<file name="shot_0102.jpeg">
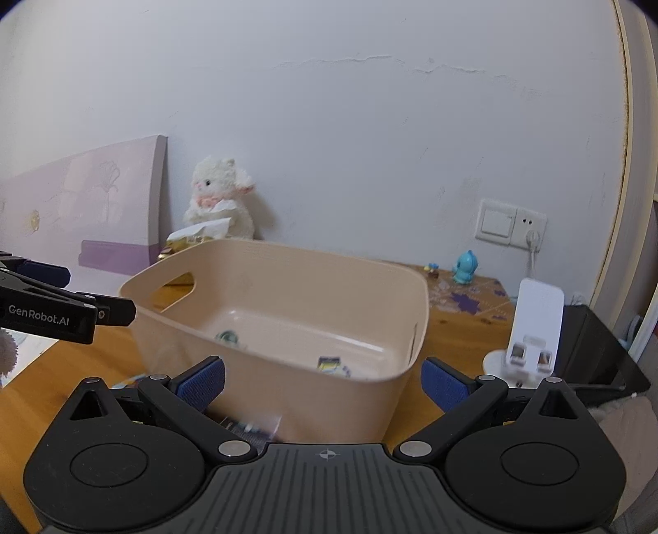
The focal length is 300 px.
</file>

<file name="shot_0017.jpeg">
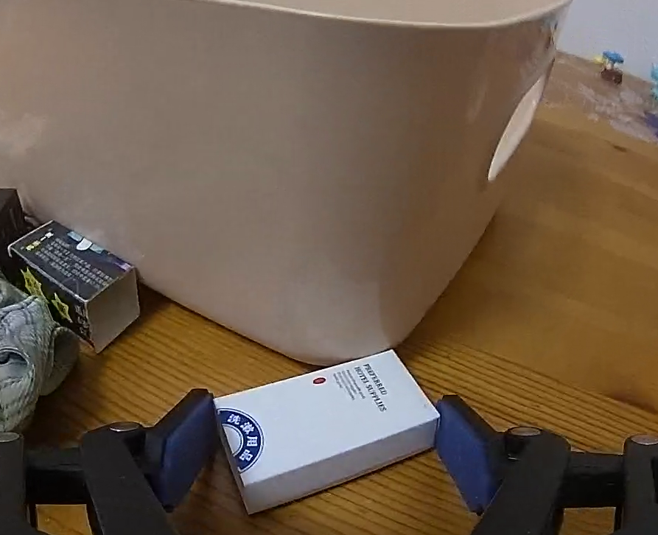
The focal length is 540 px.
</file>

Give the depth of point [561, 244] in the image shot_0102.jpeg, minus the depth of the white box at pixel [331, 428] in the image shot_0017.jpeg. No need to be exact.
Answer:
425 mm
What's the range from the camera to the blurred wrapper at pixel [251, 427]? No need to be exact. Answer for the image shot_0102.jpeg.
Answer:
243 mm
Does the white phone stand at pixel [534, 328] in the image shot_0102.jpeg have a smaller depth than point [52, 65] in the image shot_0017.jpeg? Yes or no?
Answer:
no
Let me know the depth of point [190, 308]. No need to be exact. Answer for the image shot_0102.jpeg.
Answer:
379 mm
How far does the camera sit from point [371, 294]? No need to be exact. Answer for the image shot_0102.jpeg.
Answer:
367 mm
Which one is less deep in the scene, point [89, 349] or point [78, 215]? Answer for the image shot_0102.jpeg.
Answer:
point [89, 349]
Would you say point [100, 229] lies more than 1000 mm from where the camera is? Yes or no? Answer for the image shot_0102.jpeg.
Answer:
no
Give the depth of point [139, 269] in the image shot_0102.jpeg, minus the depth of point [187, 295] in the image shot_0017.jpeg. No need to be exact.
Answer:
534 mm
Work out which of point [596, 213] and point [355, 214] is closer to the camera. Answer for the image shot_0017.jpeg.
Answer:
point [355, 214]
